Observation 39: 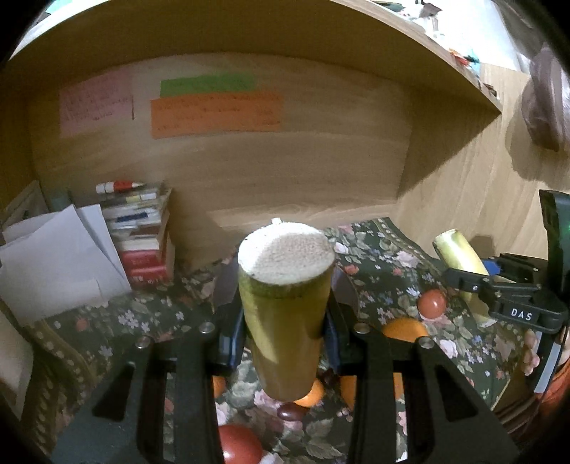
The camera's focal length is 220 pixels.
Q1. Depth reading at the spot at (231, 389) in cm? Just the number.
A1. 18.0

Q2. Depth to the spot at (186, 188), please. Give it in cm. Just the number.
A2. 32.5

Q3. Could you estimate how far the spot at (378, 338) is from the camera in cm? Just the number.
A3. 6.6

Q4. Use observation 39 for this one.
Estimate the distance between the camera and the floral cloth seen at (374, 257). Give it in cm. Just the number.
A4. 39.8

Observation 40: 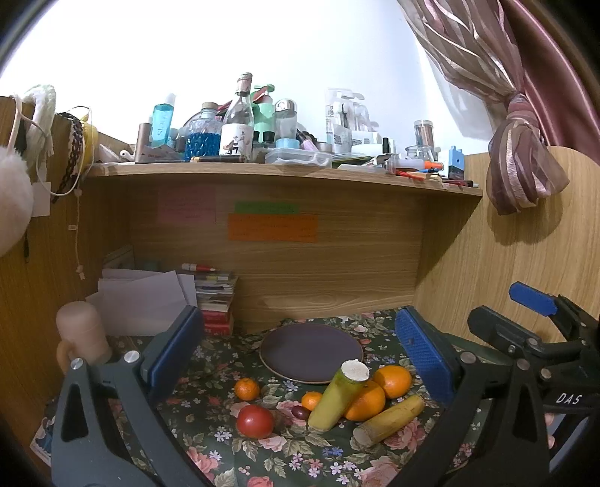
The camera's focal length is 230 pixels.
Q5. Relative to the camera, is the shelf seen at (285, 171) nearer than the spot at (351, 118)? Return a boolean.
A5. true

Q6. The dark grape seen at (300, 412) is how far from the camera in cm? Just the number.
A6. 24.8

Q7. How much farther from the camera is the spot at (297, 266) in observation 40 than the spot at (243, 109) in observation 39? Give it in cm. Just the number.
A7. 25.9

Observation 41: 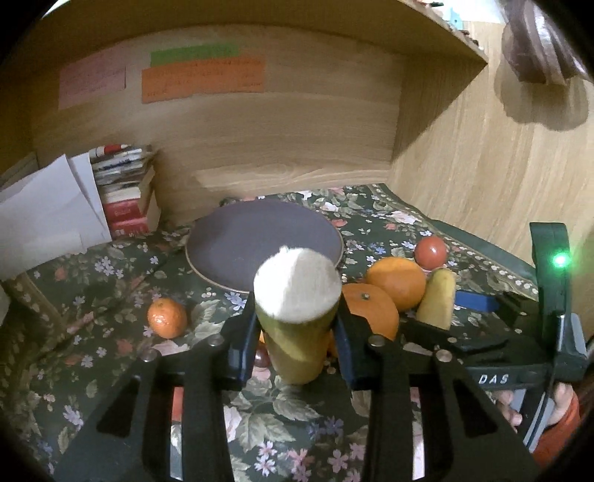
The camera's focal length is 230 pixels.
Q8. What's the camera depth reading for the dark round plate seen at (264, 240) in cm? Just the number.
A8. 29.7

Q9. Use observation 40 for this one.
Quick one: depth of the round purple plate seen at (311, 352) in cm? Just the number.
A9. 41.2

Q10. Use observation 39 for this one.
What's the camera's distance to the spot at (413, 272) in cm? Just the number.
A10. 35.3

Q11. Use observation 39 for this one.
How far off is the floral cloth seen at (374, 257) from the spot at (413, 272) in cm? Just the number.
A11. 8.4

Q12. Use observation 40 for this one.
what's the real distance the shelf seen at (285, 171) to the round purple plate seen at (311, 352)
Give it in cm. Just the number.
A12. 33.3

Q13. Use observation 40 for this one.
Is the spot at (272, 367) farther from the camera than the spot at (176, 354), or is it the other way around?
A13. spot at (272, 367)

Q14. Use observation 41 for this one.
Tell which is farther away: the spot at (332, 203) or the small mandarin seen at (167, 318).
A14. spot at (332, 203)

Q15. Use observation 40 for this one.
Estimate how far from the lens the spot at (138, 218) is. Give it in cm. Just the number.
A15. 45.1

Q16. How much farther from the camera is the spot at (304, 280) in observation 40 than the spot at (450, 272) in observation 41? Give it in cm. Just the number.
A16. 35.1

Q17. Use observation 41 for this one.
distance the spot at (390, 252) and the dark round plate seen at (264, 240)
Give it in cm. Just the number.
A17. 17.6

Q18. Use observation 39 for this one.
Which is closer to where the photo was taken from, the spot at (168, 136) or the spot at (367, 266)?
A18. spot at (168, 136)

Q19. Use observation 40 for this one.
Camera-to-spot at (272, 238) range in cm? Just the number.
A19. 52.6

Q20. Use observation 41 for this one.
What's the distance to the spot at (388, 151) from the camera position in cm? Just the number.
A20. 48.2

